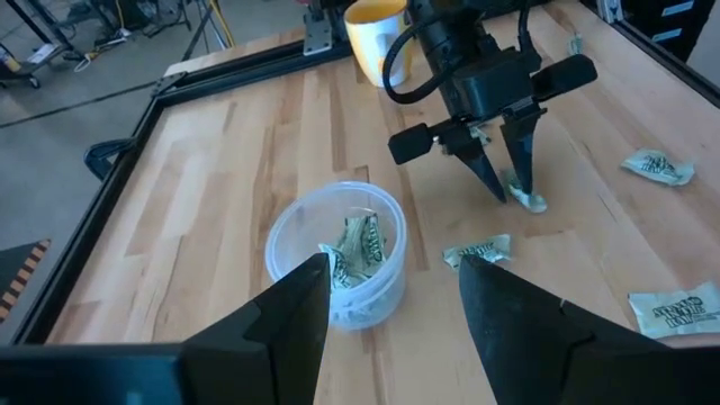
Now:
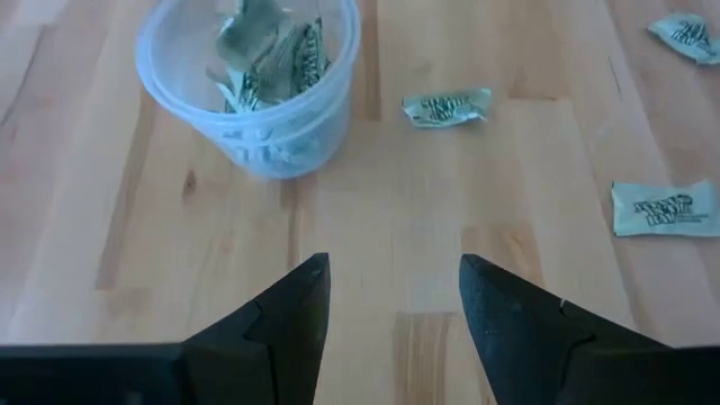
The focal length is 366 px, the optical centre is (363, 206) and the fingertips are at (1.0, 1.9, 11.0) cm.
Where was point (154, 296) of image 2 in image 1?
out of view
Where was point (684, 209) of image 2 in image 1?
[696, 309]
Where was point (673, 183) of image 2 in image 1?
[682, 288]
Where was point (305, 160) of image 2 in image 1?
[378, 311]
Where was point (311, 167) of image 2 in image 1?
[383, 315]
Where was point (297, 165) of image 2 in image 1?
[373, 316]
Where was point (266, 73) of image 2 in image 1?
[347, 257]
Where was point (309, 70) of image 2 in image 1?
[374, 249]
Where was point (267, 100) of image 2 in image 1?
[352, 275]
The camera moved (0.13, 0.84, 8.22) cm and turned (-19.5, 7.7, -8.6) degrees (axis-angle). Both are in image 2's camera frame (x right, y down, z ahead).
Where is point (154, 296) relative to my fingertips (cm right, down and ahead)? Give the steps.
Same point in image 1: out of view, so can't triangulate
Depth by eye ≈ 21.0 cm
Right of the camera = (x − centre x) × depth ÷ focal length = (154 − 363) × 21.0 ÷ 366 = -12.0 cm
Down from the camera = (y − centre y) × depth ÷ focal length = (296 − 206) × 21.0 ÷ 366 = 5.2 cm
Offset = (right, down, depth) − fingertips = (-12.0, 5.2, 21.0) − (1.0, 1.9, 11.0) = (-13.0, 3.3, 10.0) cm
If I closed now, would that point be between the fingertips? no
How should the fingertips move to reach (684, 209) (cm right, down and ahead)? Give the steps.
Same point in image 1: (696, 309)
Lens distortion: small
Corrected for the turn = (696, 309) rotated by (19.5, -7.7, 8.6) degrees = (595, 216)
Disparity in x = 595 − 684 = -89 px
Pixels from centre = 595 − 363 = 232 px
Depth = (focal length × move right − pixels from centre × move ahead) ÷ disparity = (366 × 0.13 − 232 × 8.22) ÷ (-89) = (47.58 − 1907.04) ÷ (-89) = -1859.46 ÷ (-89) = 20.9 cm
Right of the camera ≈ 18.6 cm
Down from the camera ≈ 0.2 cm
Offset = (right, down, depth) − fingertips = (18.6, 0.2, 20.9) − (1.0, 1.9, 11.0) = (17.6, -1.7, 9.9) cm
If I closed now, would that point be between the fingertips? no
